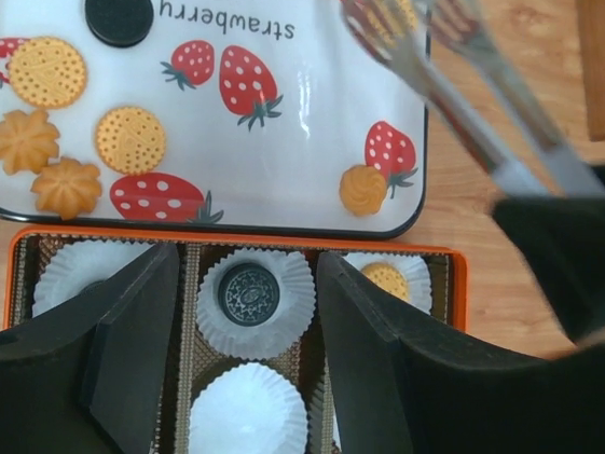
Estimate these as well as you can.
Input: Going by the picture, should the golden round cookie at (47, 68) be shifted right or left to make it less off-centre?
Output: Right
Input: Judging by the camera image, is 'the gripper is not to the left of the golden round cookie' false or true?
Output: True
